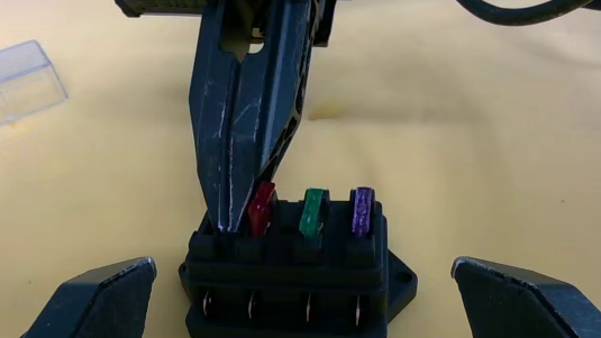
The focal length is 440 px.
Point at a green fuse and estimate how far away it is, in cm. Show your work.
Location: (313, 210)
Endpoints: (308, 237), (318, 188)
Size in pixels = √((318 - 308)² + (237 - 188)²) = 50 px
Real size ≈ 1.5 cm
Distance = focal length · real size / size in pixels = 440 · 1.5 / 50 = 13.2 cm
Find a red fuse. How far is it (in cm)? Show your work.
Location: (262, 206)
Endpoints: (255, 236), (264, 182)
Size in pixels = √((264 - 255)² + (236 - 182)²) = 55 px
Real size ≈ 1.6 cm
Distance = focal length · real size / size in pixels = 440 · 1.6 / 55 = 12.8 cm
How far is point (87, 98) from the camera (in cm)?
23.7
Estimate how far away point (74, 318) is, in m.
0.07
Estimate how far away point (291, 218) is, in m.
0.13
